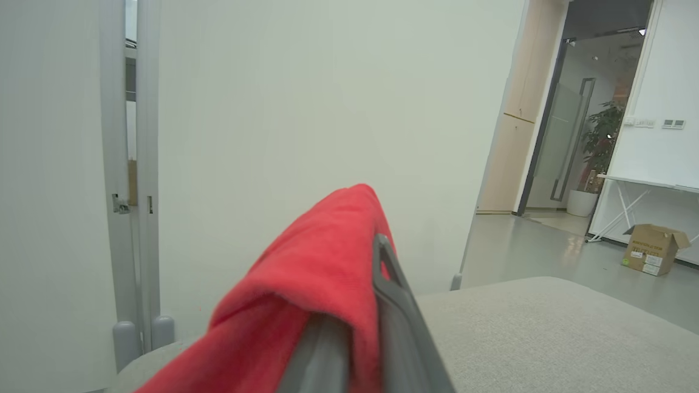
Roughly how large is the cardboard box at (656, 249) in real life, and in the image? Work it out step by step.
Physical size: about 35.4 cm
Edge pixels: (648, 274), (664, 227)
Size in the image = sqrt((664 - 648)^2 + (274 - 227)^2) = 50 px
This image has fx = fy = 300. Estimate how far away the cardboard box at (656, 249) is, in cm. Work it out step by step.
Distance = focal length * physical size / size in the image = 300 * 35.4 / 50 = 212.4 cm
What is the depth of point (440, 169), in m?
0.91
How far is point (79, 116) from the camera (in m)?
0.48
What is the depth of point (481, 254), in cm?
214.0
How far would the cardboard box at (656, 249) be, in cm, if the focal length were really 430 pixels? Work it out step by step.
Distance = focal length * physical size / size in the image = 430 * 35.4 / 50 = 304.4 cm
